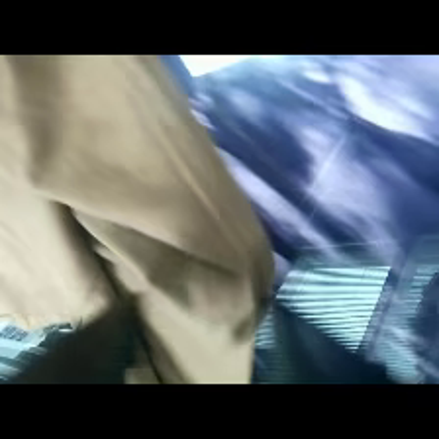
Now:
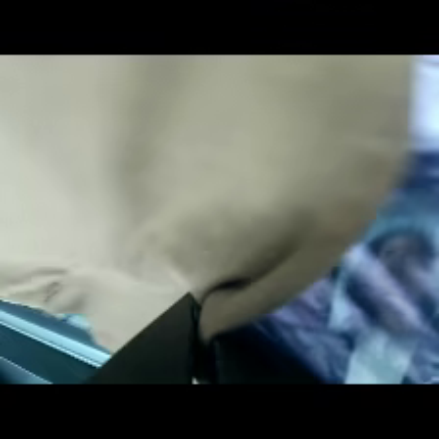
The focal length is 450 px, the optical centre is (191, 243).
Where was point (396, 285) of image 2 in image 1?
[300, 213]
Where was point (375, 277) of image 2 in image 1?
[279, 210]
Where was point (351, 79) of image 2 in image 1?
out of view
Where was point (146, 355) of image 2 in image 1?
on the gripper
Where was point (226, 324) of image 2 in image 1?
on the gripper
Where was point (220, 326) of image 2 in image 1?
on the gripper
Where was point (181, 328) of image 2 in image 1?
on the gripper
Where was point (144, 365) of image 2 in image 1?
on the gripper
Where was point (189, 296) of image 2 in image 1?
on the gripper
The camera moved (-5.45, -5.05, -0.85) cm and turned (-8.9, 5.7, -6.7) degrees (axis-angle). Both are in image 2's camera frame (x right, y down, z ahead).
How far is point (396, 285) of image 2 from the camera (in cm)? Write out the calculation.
Match in image 1: (300, 213)
Lens distortion: small
Without the rotation = (300, 213) rotated by (8.9, -5.7, 6.7) degrees = (262, 153)
Parallax in x = 262 - 396 = -134 px
Pixels from centre = 262 - 191 = 71 px
Depth = (focal length * move right - pixels from centre * move ahead) / parallax = (450 * (-5.45) - 71 * (-0.85)) / (-134) = (-2452.5 - (-60.35)) / (-134) = -2392.15 / (-134) = 17.9 cm
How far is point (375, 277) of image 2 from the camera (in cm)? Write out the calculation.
Match in image 1: (279, 210)
Lens distortion: small
Without the rotation = (279, 210) rotated by (8.9, -5.7, 6.7) degrees = (242, 148)
Parallax in x = 242 - 375 = -133 px
Pixels from centre = 242 - 191 = 51 px
Depth = (focal length * move right - pixels from centre * move ahead) / parallax = (450 * (-5.45) - 51 * (-0.85)) / (-133) = (-2452.5 - (-43.35)) / (-133) = -2409.15 / (-133) = 18.1 cm
